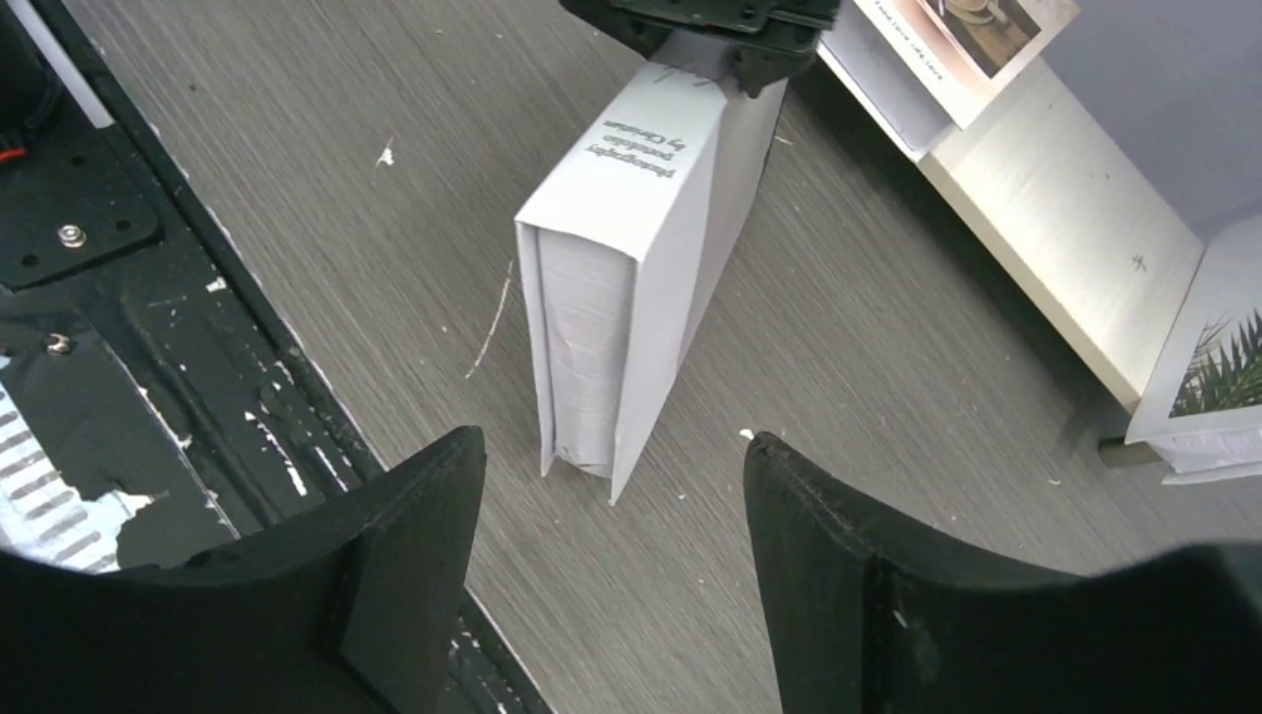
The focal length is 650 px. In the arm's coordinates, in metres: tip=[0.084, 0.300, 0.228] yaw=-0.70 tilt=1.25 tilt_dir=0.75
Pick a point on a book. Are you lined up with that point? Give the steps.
Book: at (633, 214)
Where the gripper would land if it went straight down: (484, 532)
Offset right in the image ≈ 0.010 m
Offset up in the image ≈ 0.070 m
Image right, in the arm's axes = (cos(yaw), sin(yaw)) = (cos(-0.70), sin(-0.70)) = (0.765, -0.644)
Image up, in the arm's axes = (-sin(yaw), cos(yaw)) = (0.644, 0.765)
Move = offset right * image right + offset up * image up = 0.010 * (0.765, -0.644) + 0.070 * (0.644, 0.765) = (0.053, 0.047) m
New position = tip + move = (0.084, 0.300) + (0.053, 0.047) = (0.137, 0.347) m
Distance to move = sqrt(0.053^2 + 0.047^2) = 0.071 m
Lined up (within 0.02 m)? 0.071 >= 0.02, so no
